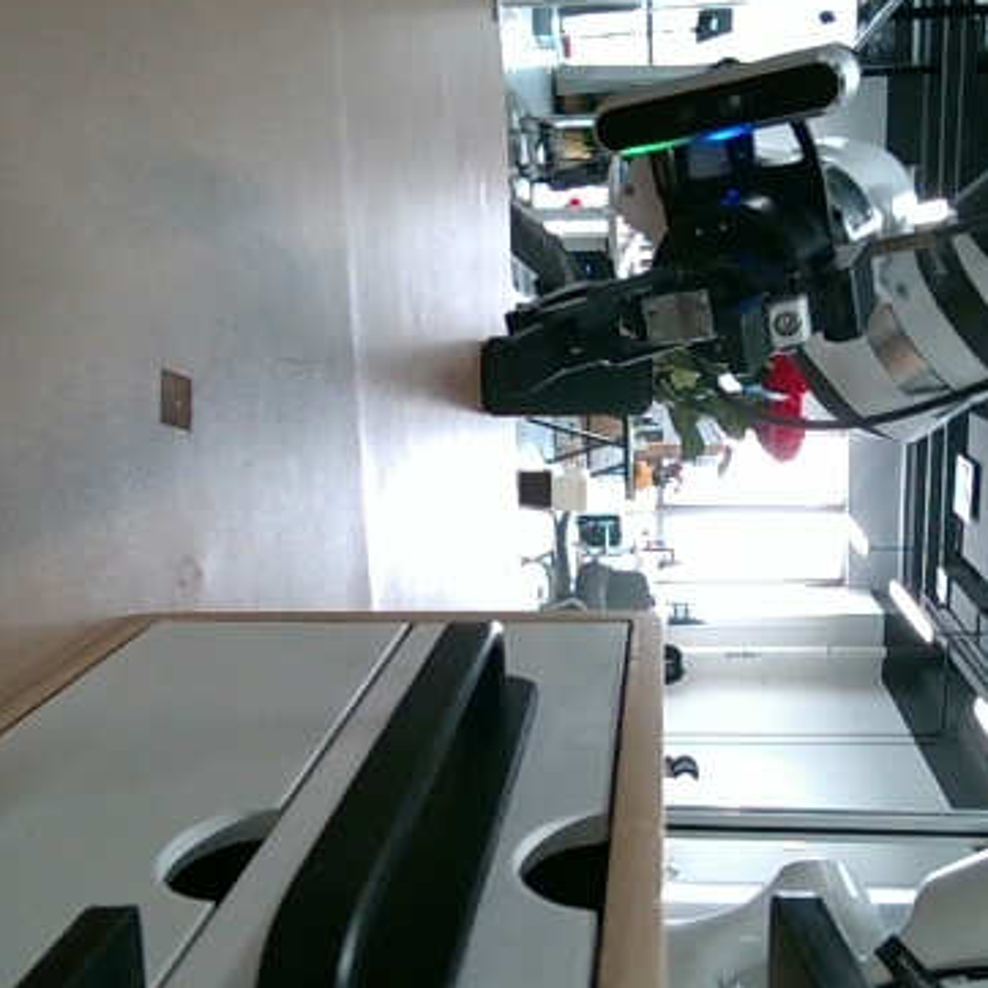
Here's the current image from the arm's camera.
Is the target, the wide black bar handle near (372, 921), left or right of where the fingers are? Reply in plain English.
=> Left, no doubt.
